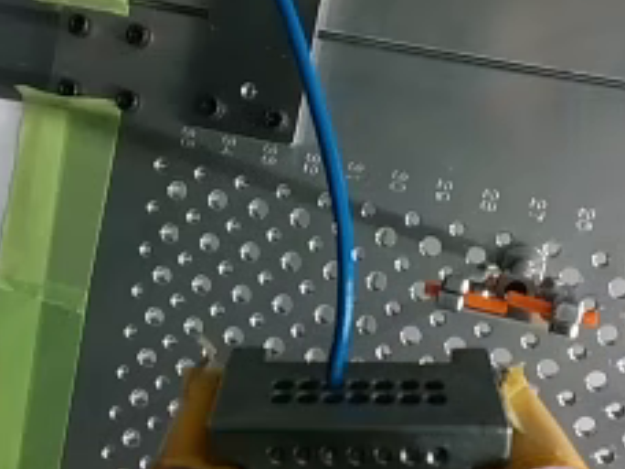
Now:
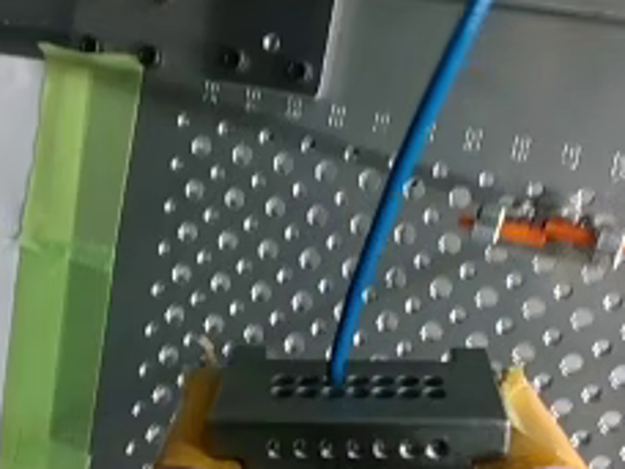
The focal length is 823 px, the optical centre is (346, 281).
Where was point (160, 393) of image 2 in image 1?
[130, 436]
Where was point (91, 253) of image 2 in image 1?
[64, 295]
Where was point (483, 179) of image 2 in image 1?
[454, 229]
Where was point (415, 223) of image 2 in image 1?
[386, 271]
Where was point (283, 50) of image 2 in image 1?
[260, 99]
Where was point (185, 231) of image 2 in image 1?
[159, 274]
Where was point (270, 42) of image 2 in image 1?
[246, 91]
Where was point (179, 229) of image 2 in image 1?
[153, 271]
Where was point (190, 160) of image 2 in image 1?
[166, 204]
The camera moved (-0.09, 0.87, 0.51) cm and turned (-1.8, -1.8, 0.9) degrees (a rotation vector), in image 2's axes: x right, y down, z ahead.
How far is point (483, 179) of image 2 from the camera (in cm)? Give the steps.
Match in image 1: (454, 229)
Lens distortion: small
With the camera's turn undone = (454, 229) rotated by (1.8, 1.8, -0.9) degrees = (480, 201)
Shift in y = 201 - 179 = 22 px
Pixels from centre = 201 - 281 = -80 px
Depth = (focal length * move down - pixels from centre * move ahead) / shift = (823 * 0.87 - (-80) * 0.51) / 22 = (716.01 - (-40.8)) / 22 = 756.81 / 22 = 34.4 cm
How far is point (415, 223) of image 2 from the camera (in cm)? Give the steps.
Match in image 1: (386, 271)
Lens distortion: small
With the camera's turn undone = (386, 271) rotated by (1.8, 1.8, -0.9) degrees = (412, 244)
Shift in y = 244 - 223 = 21 px
Pixels from centre = 244 - 281 = -37 px
Depth = (focal length * move down - pixels from centre * move ahead) / shift = (823 * 0.87 - (-37) * 0.51) / 21 = (716.01 - (-18.87)) / 21 = 734.88 / 21 = 35.0 cm
